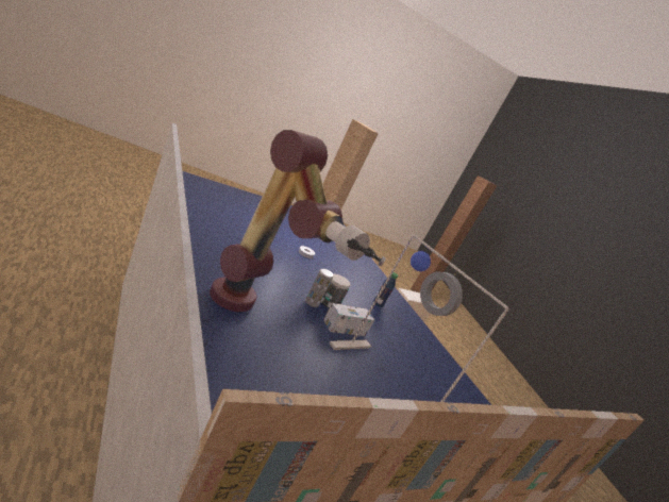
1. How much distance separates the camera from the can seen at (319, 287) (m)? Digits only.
1.406
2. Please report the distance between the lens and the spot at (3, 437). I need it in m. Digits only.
1.345
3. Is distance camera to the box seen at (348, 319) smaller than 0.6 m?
no
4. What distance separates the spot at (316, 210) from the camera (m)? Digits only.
1.069
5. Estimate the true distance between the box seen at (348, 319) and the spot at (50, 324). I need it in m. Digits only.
1.403
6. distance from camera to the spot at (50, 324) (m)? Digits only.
1.829
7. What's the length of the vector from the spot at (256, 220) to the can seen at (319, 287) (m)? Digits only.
0.382
